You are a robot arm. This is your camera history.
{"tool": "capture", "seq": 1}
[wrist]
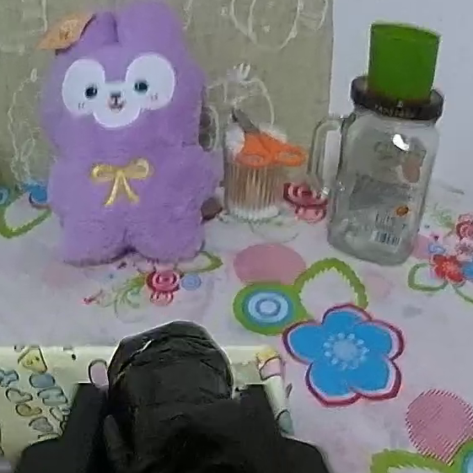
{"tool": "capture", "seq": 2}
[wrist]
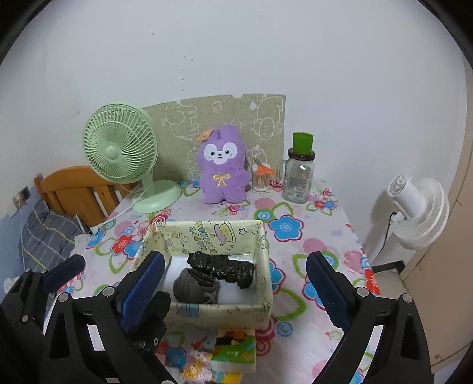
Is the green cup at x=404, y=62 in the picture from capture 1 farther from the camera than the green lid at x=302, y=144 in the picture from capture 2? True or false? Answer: false
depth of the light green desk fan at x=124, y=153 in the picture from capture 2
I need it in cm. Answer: 35.1 centimetres
